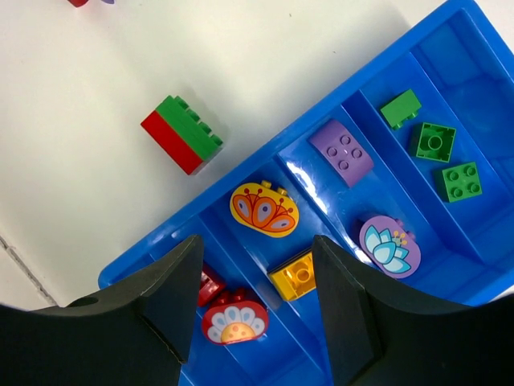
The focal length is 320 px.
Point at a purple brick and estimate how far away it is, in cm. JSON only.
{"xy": [332, 140], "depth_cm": 28.5}
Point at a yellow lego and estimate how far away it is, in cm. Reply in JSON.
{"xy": [293, 277], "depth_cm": 29.8}
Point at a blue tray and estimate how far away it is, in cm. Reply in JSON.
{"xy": [452, 58], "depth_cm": 25.7}
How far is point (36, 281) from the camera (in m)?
0.327
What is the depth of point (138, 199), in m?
0.319
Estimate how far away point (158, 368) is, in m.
0.085
